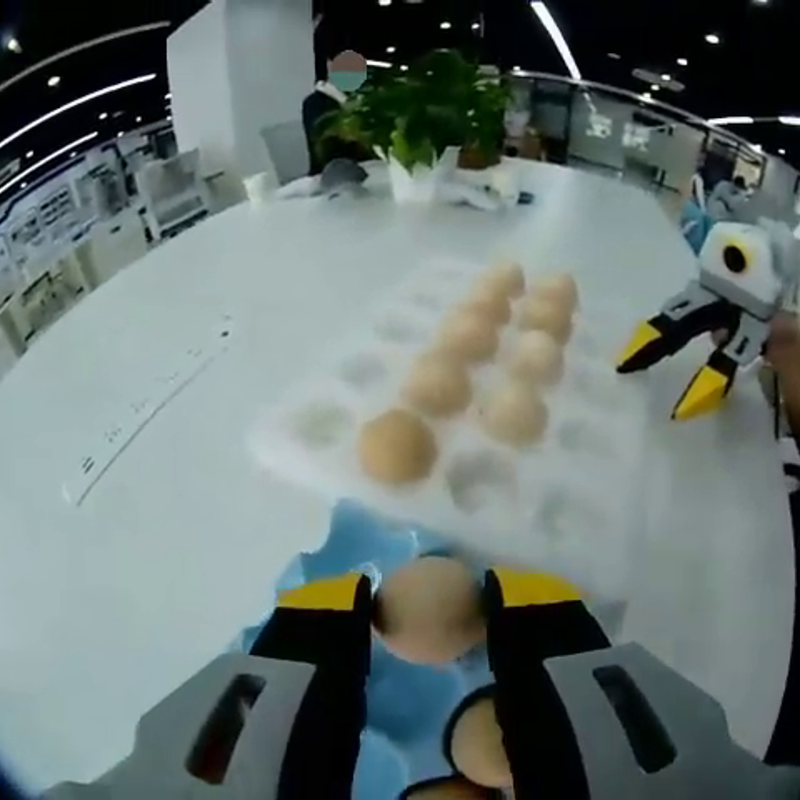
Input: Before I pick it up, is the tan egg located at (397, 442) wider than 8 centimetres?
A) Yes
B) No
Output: B
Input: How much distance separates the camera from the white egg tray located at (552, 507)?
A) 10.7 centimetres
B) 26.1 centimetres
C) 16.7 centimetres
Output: C
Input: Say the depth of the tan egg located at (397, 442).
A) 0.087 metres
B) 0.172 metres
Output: B
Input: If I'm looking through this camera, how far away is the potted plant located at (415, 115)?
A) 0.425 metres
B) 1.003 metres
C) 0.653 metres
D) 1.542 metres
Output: A
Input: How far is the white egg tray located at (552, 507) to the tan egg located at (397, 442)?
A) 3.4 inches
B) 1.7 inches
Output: A
